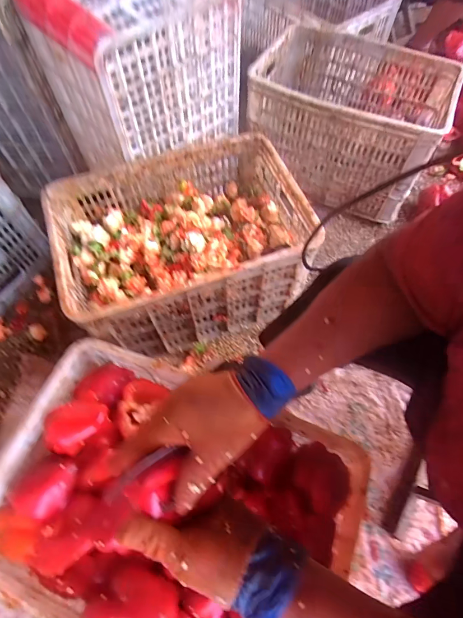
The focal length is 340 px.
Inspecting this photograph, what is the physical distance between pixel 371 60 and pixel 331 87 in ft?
0.453

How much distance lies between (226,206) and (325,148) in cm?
33.7

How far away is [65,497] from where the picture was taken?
481mm

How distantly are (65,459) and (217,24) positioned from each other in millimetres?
858

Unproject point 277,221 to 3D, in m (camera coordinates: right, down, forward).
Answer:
(0.113, -0.210, 0.838)

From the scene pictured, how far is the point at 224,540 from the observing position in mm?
275

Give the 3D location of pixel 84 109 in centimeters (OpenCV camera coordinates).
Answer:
(-33.0, -44.5, 79.8)

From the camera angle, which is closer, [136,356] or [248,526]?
[248,526]

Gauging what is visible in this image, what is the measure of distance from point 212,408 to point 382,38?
1487mm

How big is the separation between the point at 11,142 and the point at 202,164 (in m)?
0.524

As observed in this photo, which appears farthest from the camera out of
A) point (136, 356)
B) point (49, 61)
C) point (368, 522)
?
point (49, 61)

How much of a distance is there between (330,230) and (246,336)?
445mm

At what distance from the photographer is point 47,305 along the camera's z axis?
92.6 centimetres

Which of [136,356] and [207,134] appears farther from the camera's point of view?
[207,134]

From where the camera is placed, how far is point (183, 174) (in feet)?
2.771

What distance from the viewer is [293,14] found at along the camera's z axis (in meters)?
1.112

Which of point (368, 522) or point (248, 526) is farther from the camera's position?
point (368, 522)

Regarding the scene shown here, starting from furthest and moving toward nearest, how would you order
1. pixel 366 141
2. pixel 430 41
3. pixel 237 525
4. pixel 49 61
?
pixel 430 41 > pixel 366 141 > pixel 49 61 > pixel 237 525

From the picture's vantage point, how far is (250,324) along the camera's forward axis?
2.942ft

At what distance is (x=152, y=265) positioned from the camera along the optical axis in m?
0.739

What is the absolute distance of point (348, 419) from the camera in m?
0.784

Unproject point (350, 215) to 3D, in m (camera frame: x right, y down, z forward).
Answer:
(0.369, -0.286, 1.069)

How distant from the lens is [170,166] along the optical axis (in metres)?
0.820
